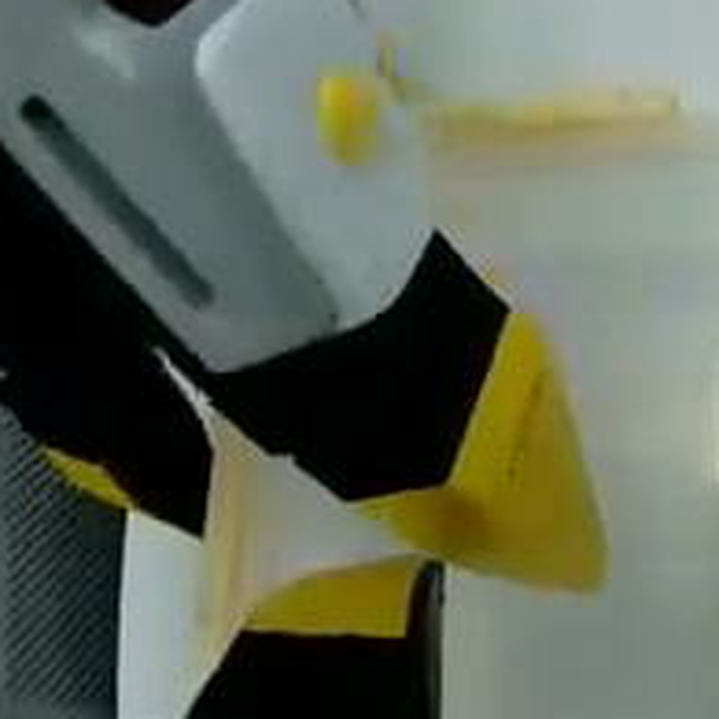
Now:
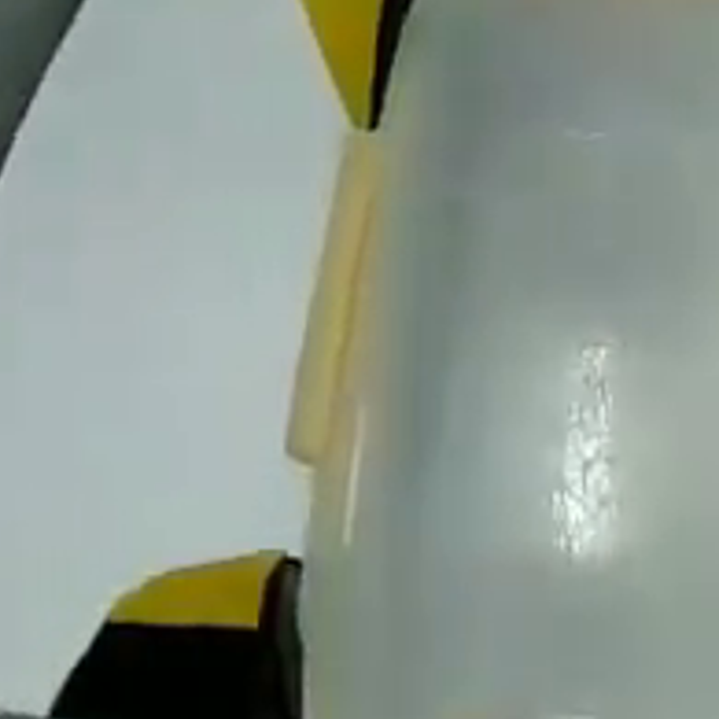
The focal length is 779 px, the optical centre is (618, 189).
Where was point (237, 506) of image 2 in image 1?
hidden
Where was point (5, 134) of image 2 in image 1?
hidden
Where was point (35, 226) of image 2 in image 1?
hidden
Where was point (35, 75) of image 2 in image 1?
hidden
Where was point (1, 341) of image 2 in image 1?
hidden
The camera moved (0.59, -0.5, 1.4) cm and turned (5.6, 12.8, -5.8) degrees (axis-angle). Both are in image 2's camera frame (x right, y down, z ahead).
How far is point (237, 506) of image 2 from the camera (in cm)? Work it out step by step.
In image 1: hidden, so can't triangulate
Depth ≈ 17.1 cm
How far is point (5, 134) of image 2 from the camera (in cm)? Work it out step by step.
In image 1: hidden, so can't triangulate
Depth ≈ 23.7 cm
